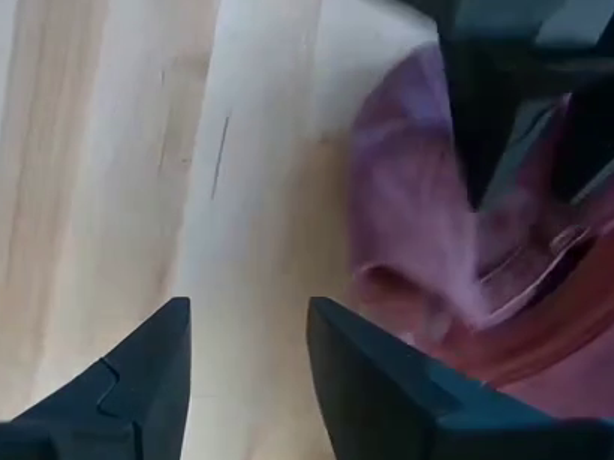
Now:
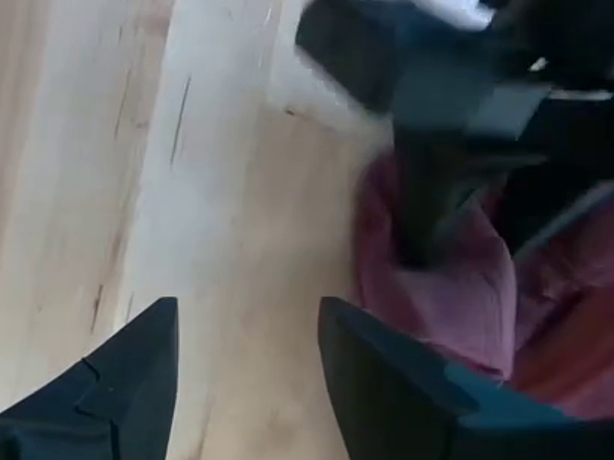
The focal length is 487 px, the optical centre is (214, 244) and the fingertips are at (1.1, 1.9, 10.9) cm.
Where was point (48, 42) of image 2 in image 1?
[96, 89]
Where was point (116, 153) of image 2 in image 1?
[160, 188]
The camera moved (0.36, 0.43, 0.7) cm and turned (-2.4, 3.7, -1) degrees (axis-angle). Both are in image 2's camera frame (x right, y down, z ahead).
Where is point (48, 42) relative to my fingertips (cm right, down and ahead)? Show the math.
Same point in image 1: (96, 89)
Lens distortion: small
With the camera's turn undone = (96, 89) rotated by (2.4, -3.7, 1) degrees = (63, 61)
Shift in y = 61 - 42 = 19 px
Pixels from centre = 61 - 244 = -183 px
Depth = (focal length · move down - pixels from centre · move ahead) / shift = (487 · 0.43 - (-183) · 0.7) / 19 = (209.41 - (-128.1)) / 19 = 337.51 / 19 = 17.8 cm
Right of the camera = (x - centre x) · depth / focal length = (48 - 214) · 17.8 / 487 = -6.1 cm
Down from the camera = (y - centre y) · depth / focal length = (42 - 244) · 17.8 / 487 = -7.4 cm
From the fingertips = (right, down, depth) - fingertips = (-6.1, -7.4, 17.8) - (1.1, 1.9, 10.9) = (-7.2, -9.3, 6.9) cm
Is that point where the fingertips would close? no
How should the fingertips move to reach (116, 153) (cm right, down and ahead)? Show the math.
Same point in image 1: (160, 188)
Lens distortion: small
With the camera's turn undone = (160, 188) rotated by (2.4, -3.7, 1) degrees = (129, 165)
Shift in x = 129 - 116 = 13 px
Pixels from centre = 129 - 214 = -85 px
Depth = (focal length · move right - pixels from centre · move ahead) / shift = (487 · 0.36 - (-85) · 0.7) / 13 = (175.32 - (-59.5)) / 13 = 234.82 / 13 = 18.1 cm
Right of the camera = (x - centre x) · depth / focal length = (116 - 214) · 18.1 / 487 = -3.6 cm
Down from the camera = (y - centre y) · depth / focal length = (153 - 244) · 18.1 / 487 = -3.4 cm
From the fingertips = (right, down, depth) - fingertips = (-3.6, -3.4, 18.1) - (1.1, 1.9, 10.9) = (-4.7, -5.3, 7.2) cm
Is that point where the fingertips would close? no
